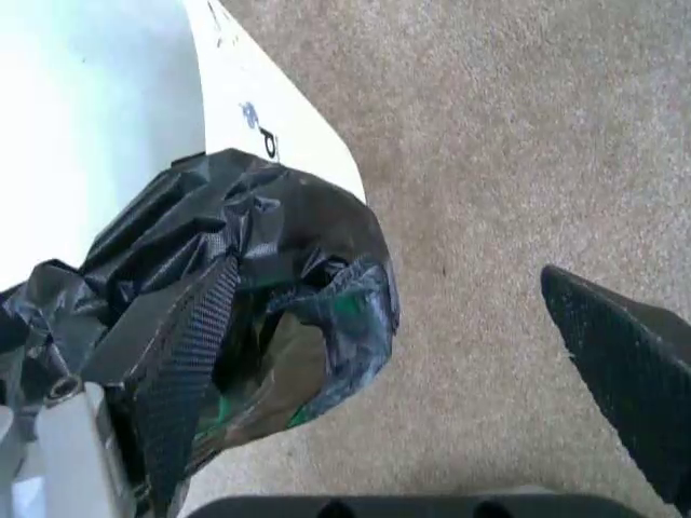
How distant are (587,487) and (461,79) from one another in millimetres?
321

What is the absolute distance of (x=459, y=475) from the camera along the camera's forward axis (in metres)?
0.366

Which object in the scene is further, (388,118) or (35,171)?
(388,118)

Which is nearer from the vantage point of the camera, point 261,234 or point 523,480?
point 261,234

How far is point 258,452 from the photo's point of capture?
0.466 metres

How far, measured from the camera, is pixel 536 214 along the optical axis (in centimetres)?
33.6

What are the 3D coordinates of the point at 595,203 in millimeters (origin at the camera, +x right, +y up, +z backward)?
(233, 40, -318)

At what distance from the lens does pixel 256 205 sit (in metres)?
0.121

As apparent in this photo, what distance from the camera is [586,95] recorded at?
1.051 ft

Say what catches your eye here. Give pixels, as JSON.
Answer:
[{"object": "bag", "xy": [271, 280]}]

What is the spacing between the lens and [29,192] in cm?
27.7

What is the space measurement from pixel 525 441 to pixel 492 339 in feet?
0.262

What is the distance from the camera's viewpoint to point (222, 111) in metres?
0.151

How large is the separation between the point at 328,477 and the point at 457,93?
36.2 cm

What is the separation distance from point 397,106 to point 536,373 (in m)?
0.252

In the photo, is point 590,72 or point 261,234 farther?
point 590,72

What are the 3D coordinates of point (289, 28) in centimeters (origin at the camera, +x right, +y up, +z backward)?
(-6.5, 22.4, -44.9)

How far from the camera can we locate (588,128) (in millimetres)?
320
